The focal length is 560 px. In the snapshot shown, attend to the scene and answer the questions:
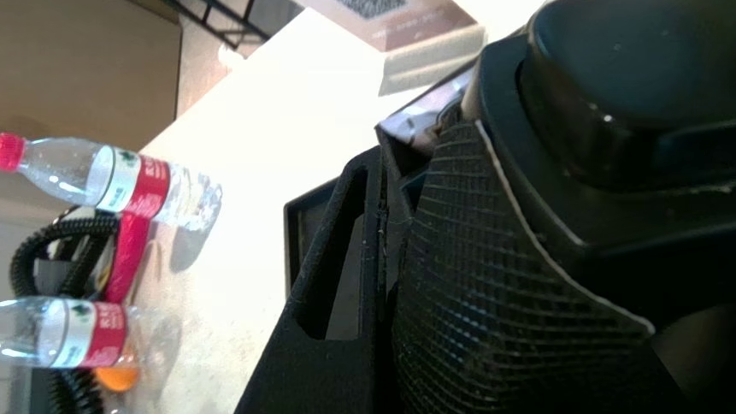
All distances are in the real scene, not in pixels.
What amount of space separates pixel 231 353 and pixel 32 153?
25.4 cm

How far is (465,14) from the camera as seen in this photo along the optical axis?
393 millimetres

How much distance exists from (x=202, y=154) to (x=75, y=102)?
1.940m

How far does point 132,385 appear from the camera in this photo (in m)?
0.642

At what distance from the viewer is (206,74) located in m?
2.554

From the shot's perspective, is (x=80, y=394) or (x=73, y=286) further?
(x=73, y=286)

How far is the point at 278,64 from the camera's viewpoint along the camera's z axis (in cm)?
60.6

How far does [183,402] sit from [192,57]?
7.873 feet

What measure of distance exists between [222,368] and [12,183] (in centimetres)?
184.6

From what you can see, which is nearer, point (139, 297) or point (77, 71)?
point (139, 297)

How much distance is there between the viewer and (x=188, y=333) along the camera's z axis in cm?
59.9

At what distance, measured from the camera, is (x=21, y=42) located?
221.1 cm

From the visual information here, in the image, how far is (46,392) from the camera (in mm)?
694

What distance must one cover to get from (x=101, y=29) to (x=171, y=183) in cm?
230.8

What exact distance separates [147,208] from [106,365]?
161 millimetres

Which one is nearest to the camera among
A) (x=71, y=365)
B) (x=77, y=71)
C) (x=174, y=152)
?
(x=71, y=365)

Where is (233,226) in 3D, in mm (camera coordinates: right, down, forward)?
(-140, 20, 587)

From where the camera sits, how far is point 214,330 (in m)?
0.565

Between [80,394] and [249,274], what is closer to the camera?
[249,274]

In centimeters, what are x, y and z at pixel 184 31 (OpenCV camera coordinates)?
(-93.1, -89.2, 282.2)

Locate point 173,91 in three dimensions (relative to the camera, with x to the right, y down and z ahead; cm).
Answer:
(-93.8, -55.5, 269.1)

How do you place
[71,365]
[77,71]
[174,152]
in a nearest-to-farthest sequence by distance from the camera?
1. [71,365]
2. [174,152]
3. [77,71]

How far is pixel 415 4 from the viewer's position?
1.280ft
